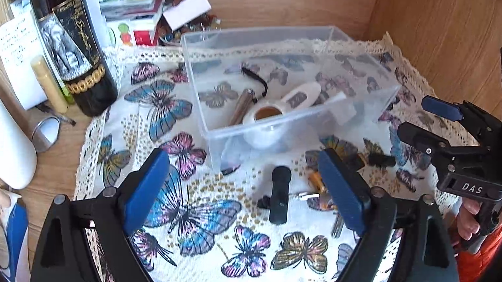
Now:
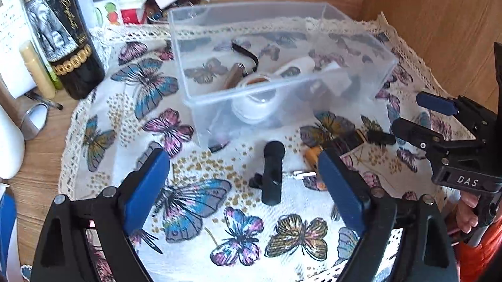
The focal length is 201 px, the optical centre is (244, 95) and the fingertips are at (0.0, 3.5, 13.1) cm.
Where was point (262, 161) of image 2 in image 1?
[270, 184]
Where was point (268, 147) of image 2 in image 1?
[276, 172]
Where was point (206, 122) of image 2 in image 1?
[219, 147]
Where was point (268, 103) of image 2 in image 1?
[276, 130]
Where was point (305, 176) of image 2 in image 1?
[309, 197]
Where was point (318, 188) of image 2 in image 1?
[321, 208]
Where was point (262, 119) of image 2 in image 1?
[271, 145]
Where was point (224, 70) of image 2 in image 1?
[234, 94]
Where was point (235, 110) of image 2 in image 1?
[246, 136]
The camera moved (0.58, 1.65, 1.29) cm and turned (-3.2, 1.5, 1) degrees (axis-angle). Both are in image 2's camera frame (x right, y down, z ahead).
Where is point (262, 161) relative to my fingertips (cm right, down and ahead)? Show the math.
Match in image 1: (270, 184)
Lens distortion: small
Corrected for the turn = (270, 184) rotated by (3.2, -1.5, -1) degrees = (266, 170)
Parallax in y = 170 - 161 = 9 px, too small to triangulate
Estimated depth ~ 17.7 cm
Right of the camera ~ 1.7 cm
Down from the camera ~ 6.0 cm
Offset = (right, down, depth) - fingertips = (1.7, 6.0, 17.7) - (0.0, 3.5, 13.1) = (1.7, 2.5, 4.6) cm
Would the fingertips close on that exact spot? no
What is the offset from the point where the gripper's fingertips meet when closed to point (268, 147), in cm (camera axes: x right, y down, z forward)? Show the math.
Match in image 1: (276, 172)
Lens distortion: too large to triangulate
Estimated depth ~ 17.3 cm
Right of the camera ~ 2.2 cm
Down from the camera ~ 4.6 cm
Offset = (right, down, depth) - fingertips = (2.2, 4.6, 17.3) - (0.0, 3.5, 13.1) = (2.2, 1.1, 4.2) cm
Would the fingertips close on that exact spot? no
